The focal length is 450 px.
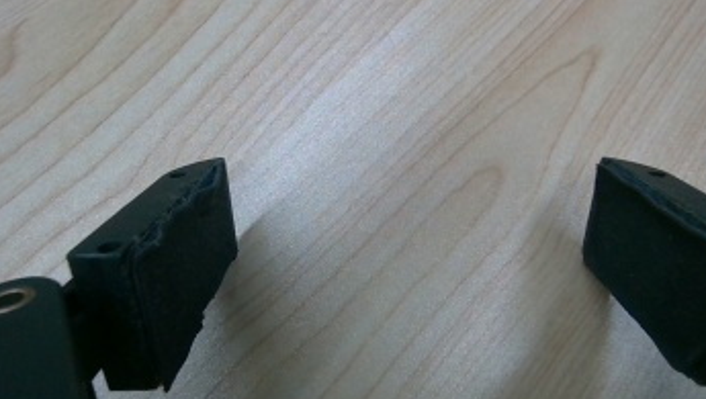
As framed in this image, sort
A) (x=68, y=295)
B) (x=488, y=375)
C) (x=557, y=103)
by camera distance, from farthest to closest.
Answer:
1. (x=557, y=103)
2. (x=488, y=375)
3. (x=68, y=295)

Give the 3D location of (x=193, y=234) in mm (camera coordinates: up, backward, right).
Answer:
(-6, -80, -28)

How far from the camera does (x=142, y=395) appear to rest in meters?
0.09

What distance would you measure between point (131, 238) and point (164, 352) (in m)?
0.02

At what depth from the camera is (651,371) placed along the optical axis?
0.286 feet

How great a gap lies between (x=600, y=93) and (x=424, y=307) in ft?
0.25

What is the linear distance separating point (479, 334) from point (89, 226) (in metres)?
0.09

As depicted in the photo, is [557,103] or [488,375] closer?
[488,375]

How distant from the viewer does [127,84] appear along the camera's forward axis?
0.12 metres

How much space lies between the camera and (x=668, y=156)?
0.11 metres

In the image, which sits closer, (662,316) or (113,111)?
(662,316)

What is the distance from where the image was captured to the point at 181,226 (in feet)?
0.25

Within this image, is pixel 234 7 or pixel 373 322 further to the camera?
pixel 234 7

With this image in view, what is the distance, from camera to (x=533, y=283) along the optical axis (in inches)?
3.78

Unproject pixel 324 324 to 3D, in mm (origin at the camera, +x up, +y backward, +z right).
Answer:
(-27, -96, -6)

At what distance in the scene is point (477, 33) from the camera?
0.12 m

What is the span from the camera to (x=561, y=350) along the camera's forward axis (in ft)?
0.29

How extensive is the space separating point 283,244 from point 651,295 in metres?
0.07

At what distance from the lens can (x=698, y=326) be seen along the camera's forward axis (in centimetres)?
6.4

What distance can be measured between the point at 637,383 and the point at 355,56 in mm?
103

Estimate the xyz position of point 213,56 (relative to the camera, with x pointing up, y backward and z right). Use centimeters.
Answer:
(4.0, -12.6, -3.8)

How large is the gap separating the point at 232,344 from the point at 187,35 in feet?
0.29

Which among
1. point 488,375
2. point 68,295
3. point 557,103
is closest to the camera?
point 68,295
